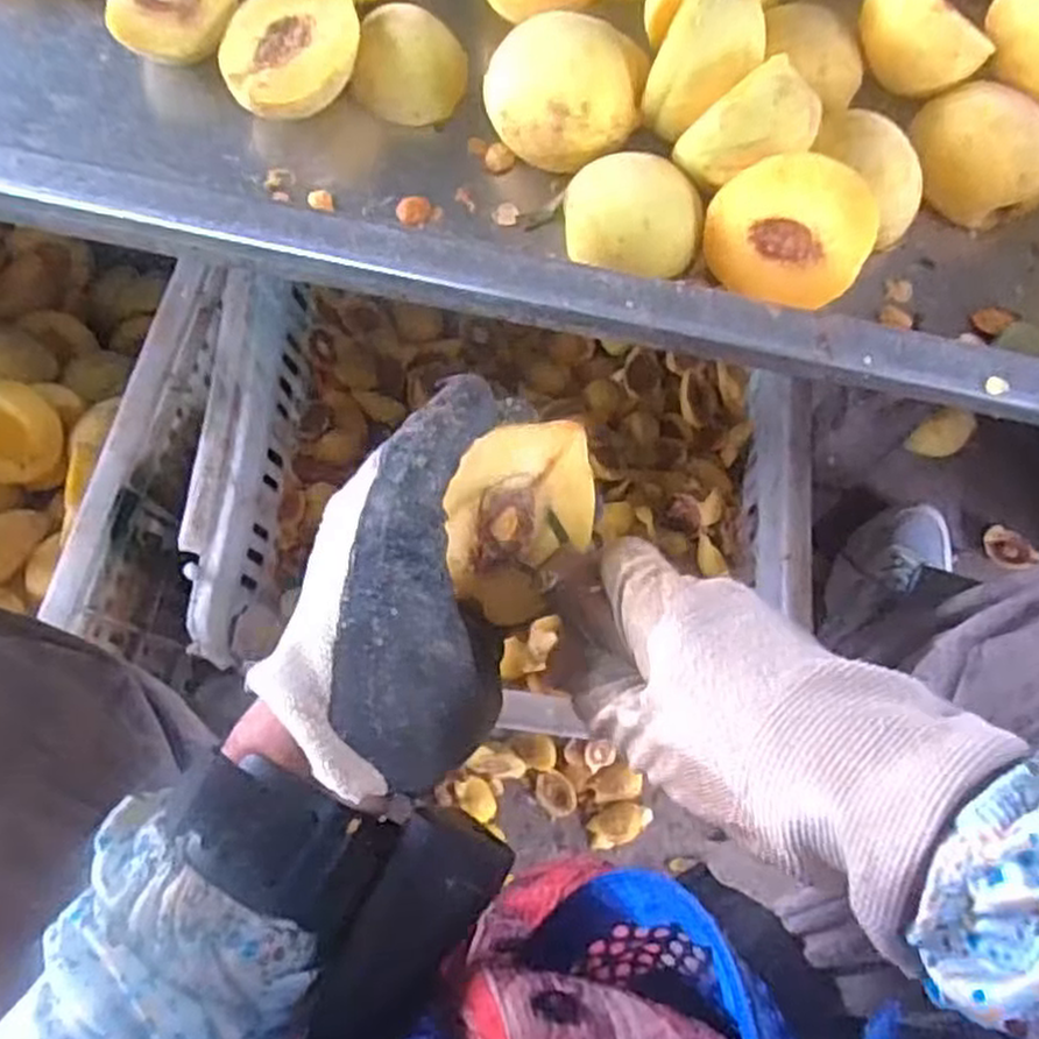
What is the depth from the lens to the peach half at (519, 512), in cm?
32.9
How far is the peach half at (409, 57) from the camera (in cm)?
44.0
